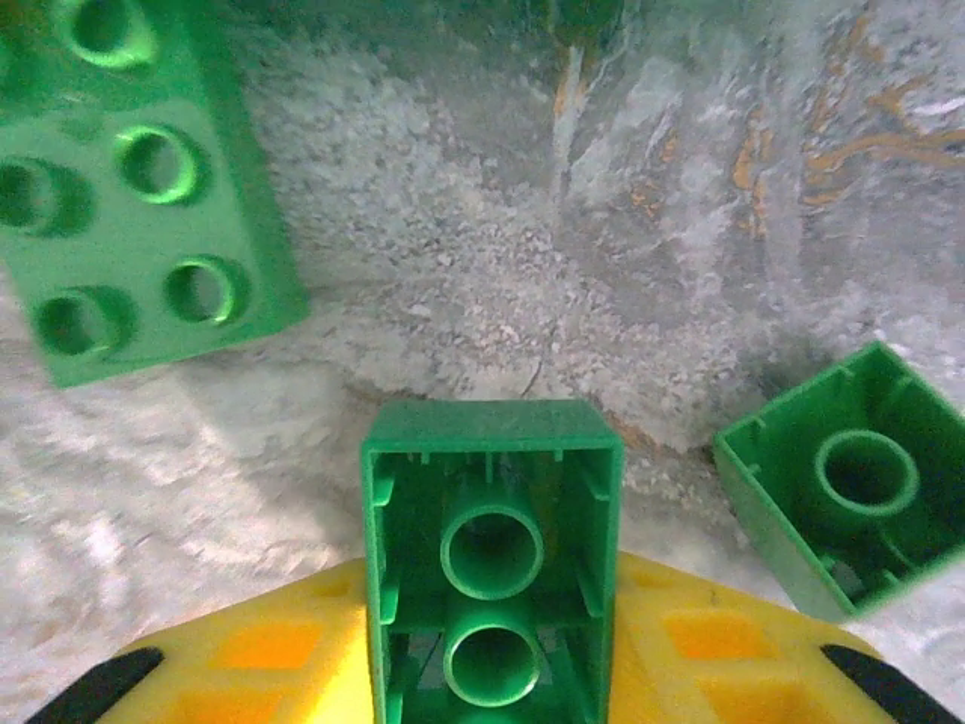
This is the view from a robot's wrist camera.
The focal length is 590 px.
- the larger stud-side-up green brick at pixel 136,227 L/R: left
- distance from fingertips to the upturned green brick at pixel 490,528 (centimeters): 1.0
